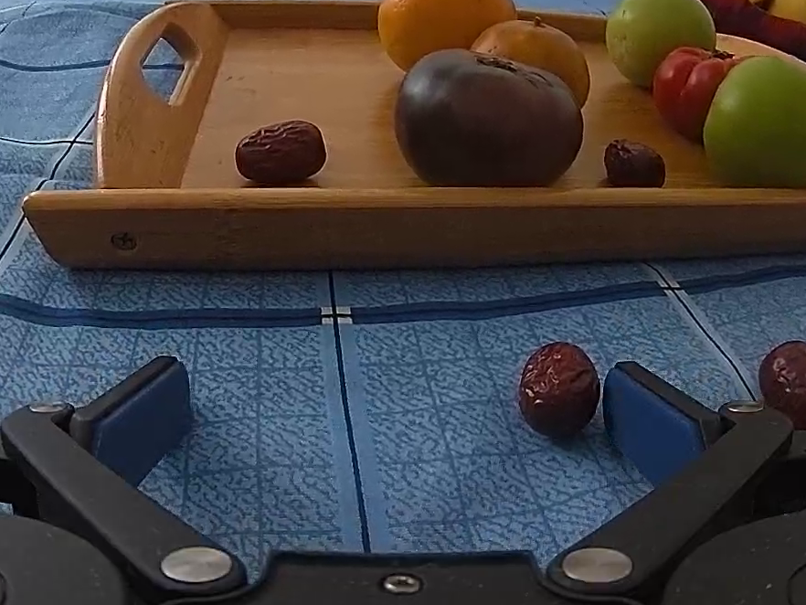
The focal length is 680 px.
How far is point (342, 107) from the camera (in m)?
0.312
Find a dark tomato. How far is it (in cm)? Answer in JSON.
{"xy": [487, 121], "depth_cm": 22.0}
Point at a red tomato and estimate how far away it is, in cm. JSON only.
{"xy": [688, 84], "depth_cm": 29.8}
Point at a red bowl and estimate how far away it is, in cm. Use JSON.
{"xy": [752, 15], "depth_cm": 51.0}
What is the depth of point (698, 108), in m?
0.295
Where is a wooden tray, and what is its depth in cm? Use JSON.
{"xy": [313, 226], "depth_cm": 20.3}
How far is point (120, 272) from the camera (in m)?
0.201
